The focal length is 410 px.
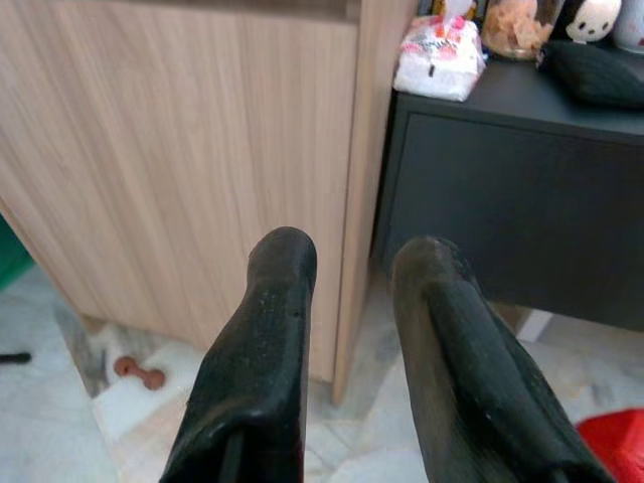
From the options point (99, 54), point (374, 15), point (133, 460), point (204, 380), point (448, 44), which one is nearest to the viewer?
point (204, 380)

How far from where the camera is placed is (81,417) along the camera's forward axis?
30.28 inches

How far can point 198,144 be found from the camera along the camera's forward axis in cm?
43.0

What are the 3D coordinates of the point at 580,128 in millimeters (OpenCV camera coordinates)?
(295, -126, 467)

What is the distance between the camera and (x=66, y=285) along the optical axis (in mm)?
750

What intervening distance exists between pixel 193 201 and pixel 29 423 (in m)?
0.625

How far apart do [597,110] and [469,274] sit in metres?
0.536

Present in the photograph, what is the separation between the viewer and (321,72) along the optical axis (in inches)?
13.20

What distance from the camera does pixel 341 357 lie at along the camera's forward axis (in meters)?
0.627

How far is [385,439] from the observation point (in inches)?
28.99

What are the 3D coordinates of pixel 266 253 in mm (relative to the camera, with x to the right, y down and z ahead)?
(-13, 3, 91)

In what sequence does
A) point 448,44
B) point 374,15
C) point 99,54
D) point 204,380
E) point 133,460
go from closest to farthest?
point 204,380, point 374,15, point 99,54, point 448,44, point 133,460

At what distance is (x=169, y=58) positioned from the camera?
37.2cm

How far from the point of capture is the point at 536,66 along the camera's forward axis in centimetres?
57.5

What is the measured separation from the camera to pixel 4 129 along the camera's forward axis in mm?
506

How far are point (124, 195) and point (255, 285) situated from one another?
0.518 metres

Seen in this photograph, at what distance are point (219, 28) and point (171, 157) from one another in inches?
6.58

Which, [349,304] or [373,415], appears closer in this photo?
[349,304]

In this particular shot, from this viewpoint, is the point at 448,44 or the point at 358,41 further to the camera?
the point at 448,44

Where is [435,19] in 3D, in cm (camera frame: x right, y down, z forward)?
(13.9, -27.5, 51.1)

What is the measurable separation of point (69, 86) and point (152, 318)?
1.460ft

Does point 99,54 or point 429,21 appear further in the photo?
point 429,21

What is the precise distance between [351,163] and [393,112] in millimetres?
172
